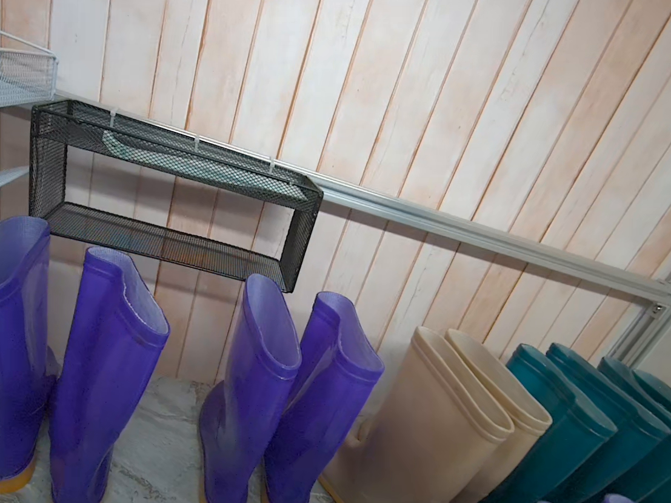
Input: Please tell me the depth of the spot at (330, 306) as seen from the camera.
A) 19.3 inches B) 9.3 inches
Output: A
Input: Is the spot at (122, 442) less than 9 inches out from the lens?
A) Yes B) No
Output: B
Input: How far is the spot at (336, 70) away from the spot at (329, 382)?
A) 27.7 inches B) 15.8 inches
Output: B
